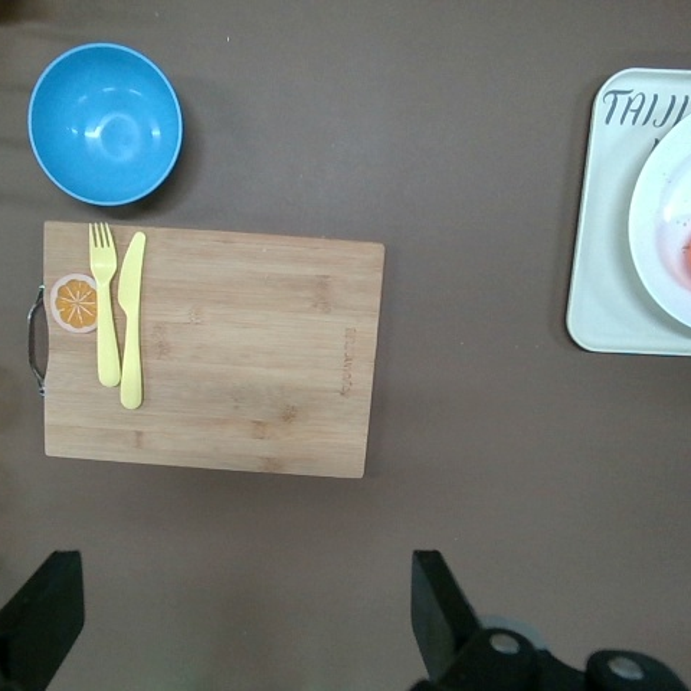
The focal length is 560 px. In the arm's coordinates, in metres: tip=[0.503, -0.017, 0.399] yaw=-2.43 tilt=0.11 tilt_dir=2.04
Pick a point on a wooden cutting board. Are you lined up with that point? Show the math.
Wooden cutting board: at (261, 323)
Where the gripper would land: (283, 338)
Error right in the image ≈ -0.022 m
Error up in the image ≈ 0.016 m
Image right, in the arm's axes = (cos(yaw), sin(yaw)) = (cos(-2.43), sin(-2.43)) = (-0.757, -0.653)
Image up, in the arm's axes = (-sin(yaw), cos(yaw)) = (0.653, -0.757)
Move = error right × image right + error up × image up = -0.022 × (-0.757, -0.653) + 0.016 × (0.653, -0.757) = (0.027, 0.002) m
New position = tip + move = (0.503, -0.017) + (0.027, 0.002) = (0.530, -0.015) m
Distance to move = √(0.027² + 0.002²) = 0.027 m
Lined up (within 0.02 m)? 0.027 ≥ 0.02, so no
